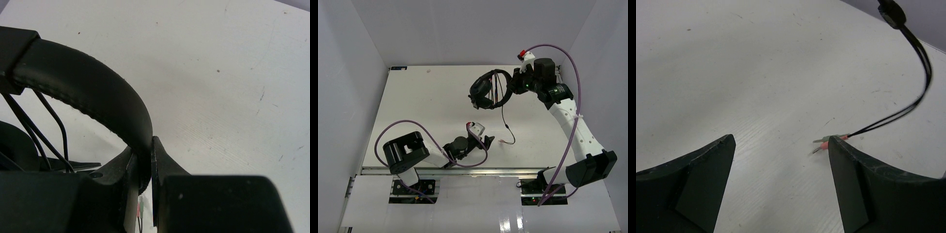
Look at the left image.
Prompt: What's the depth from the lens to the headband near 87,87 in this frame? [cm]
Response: 8.3cm

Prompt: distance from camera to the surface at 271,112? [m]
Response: 0.406m

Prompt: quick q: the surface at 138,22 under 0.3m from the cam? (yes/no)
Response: no

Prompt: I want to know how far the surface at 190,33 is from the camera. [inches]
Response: 18.8in

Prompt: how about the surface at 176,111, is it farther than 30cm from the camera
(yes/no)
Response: yes

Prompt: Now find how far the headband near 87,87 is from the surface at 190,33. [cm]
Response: 45.9cm

